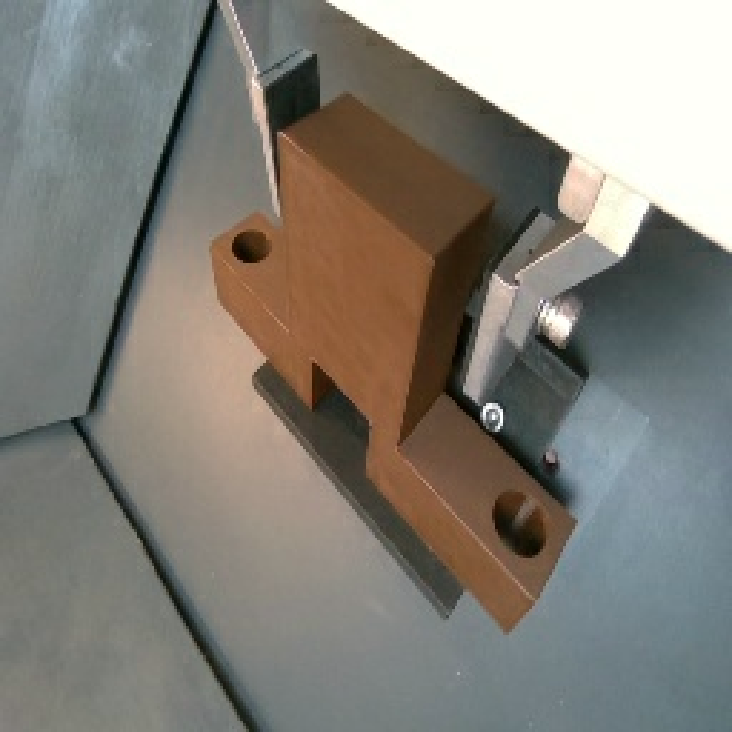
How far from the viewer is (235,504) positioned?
27.4 cm

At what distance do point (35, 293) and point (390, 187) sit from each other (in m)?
0.293

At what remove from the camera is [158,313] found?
0.306 metres

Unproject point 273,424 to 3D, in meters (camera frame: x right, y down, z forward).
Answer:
(-0.049, 0.026, 0.258)

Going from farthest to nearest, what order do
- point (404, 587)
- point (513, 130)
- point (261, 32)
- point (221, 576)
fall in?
point (221, 576)
point (404, 587)
point (513, 130)
point (261, 32)

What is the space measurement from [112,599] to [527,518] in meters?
0.269

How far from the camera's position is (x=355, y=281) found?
14.0cm

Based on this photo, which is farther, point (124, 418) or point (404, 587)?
point (124, 418)

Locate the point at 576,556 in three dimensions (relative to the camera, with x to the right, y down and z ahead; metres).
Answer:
(0.090, 0.059, 0.182)

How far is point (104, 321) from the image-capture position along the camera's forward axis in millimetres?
318

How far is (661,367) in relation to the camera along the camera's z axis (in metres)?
0.167

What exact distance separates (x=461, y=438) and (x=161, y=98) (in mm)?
247

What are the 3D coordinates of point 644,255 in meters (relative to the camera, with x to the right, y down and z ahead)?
(0.110, -0.031, 0.169)

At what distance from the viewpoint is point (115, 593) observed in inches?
11.57

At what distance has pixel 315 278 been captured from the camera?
6.18 inches

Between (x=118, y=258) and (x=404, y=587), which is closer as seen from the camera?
(x=404, y=587)

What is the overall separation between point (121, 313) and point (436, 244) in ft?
0.951

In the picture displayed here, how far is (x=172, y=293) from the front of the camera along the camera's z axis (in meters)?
0.299

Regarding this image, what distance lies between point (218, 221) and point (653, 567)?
259mm

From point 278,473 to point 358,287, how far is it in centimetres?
14.1

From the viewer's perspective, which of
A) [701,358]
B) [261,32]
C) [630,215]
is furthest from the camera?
[701,358]

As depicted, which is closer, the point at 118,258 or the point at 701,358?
the point at 701,358

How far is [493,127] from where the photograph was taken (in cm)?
19.6
